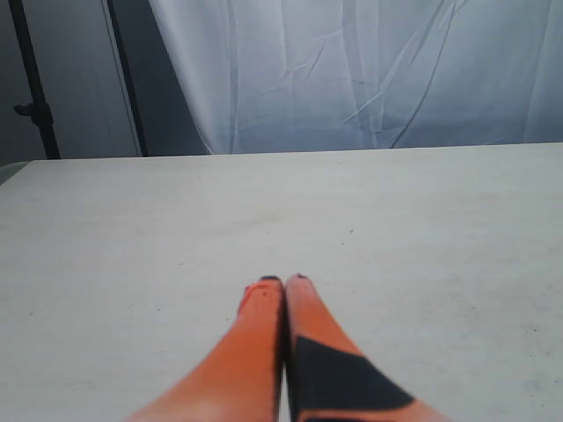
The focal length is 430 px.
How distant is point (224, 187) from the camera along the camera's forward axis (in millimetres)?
589

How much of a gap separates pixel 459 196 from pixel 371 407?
1.737 feet

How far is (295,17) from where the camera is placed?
2.234ft

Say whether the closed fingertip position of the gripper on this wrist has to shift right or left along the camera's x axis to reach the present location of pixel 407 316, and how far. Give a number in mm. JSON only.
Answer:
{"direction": "right", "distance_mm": 106}

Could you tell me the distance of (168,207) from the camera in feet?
1.801

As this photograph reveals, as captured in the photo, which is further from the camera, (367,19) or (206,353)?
(367,19)

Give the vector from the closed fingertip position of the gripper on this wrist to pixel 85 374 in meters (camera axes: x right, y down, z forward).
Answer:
(-0.148, 0.106, 0.210)

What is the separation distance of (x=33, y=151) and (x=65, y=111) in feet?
0.422

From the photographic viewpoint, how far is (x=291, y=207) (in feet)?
1.765

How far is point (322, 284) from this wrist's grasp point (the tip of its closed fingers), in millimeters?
298

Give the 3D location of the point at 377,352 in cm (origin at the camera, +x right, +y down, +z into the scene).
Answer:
(7.6, 12.5, 33.8)

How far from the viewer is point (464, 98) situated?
2.421 ft

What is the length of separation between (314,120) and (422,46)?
0.210 m

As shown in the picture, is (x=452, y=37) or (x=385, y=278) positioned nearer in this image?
(x=385, y=278)

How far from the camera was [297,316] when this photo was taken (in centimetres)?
9.3

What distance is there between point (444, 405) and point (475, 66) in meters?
0.580

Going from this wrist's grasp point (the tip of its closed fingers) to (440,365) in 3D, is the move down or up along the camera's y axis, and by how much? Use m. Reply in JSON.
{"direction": "down", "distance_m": 0.098}

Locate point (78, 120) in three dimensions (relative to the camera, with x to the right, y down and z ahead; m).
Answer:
(-0.478, -0.170, 1.036)

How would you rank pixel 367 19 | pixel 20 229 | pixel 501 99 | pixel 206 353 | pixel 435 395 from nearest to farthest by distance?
pixel 435 395 → pixel 206 353 → pixel 20 229 → pixel 367 19 → pixel 501 99

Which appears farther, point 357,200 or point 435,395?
point 357,200

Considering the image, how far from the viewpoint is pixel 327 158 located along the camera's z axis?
26.07 inches

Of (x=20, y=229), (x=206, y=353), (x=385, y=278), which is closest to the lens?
(x=206, y=353)

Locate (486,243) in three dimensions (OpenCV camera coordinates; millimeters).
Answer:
(216, 55, 456)

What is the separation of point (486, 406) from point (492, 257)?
0.583 ft

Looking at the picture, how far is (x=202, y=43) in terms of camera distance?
689mm

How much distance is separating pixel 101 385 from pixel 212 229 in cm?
21.0

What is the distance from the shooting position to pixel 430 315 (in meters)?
0.371
